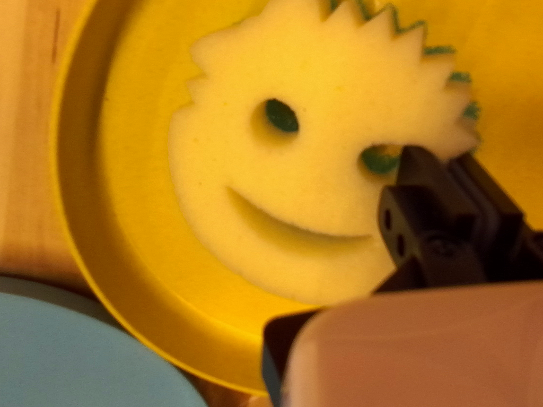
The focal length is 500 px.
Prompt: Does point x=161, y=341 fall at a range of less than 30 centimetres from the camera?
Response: yes

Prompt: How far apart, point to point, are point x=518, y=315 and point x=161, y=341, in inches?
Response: 7.1 inches

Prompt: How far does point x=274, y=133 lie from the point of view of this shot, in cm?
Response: Somewhere near 16.8 centimetres.

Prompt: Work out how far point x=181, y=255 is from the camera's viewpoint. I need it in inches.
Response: Roughly 9.1 inches from the viewpoint.

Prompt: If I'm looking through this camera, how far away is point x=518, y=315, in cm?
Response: About 7.8 centimetres from the camera.

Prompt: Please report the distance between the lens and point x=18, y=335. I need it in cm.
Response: It's 24.1 centimetres away.

